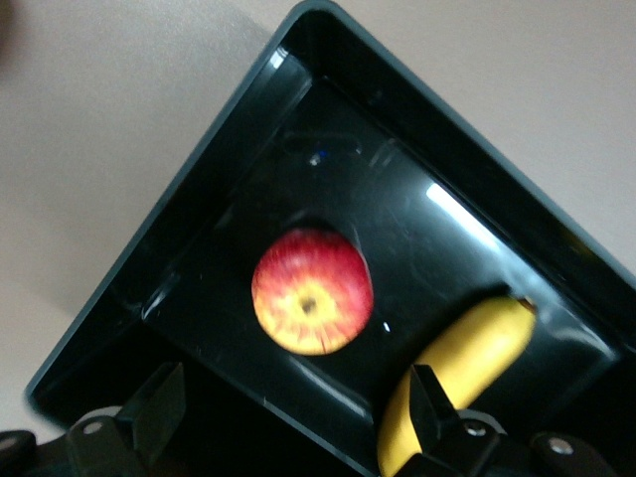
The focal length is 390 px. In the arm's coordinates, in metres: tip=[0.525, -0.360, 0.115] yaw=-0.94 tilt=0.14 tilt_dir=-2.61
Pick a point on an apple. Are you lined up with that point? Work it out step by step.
Apple: at (312, 290)
Where the gripper would land: (303, 332)
Error right in the image ≈ 0.005 m
Error up in the image ≈ 0.024 m
Image right, in the arm's axes = (cos(yaw), sin(yaw)) = (cos(-0.94), sin(-0.94)) = (0.590, -0.808)
Image up, in the arm's axes = (-sin(yaw), cos(yaw)) = (0.808, 0.590)
Move = error right × image right + error up × image up = 0.005 × (0.590, -0.808) + 0.024 × (0.808, 0.590) = (0.022, 0.010) m
Goal = tip + move = (0.525, -0.360) + (0.022, 0.010) = (0.547, -0.350) m
Distance to move = √(0.022² + 0.010²) = 0.024 m
Lined up (within 0.02 m)? 0.024 ≥ 0.02, so no
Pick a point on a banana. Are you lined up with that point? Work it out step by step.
Banana: at (489, 337)
Where the gripper would land: (303, 332)
Error right in the image ≈ 0.118 m
Error up in the image ≈ -0.020 m
Image right, in the arm's axes = (cos(yaw), sin(yaw)) = (cos(-0.94), sin(-0.94)) = (0.590, -0.808)
Image up, in the arm's axes = (-sin(yaw), cos(yaw)) = (0.808, 0.590)
Move = error right × image right + error up × image up = 0.118 × (0.590, -0.808) + (-0.020) × (0.808, 0.590) = (0.053, -0.107) m
Goal = tip + move = (0.525, -0.360) + (0.053, -0.107) = (0.578, -0.467) m
Distance to move = √(0.053² + (-0.107)²) = 0.119 m
Lined up (within 0.02 m)? 0.119 ≥ 0.02, so no
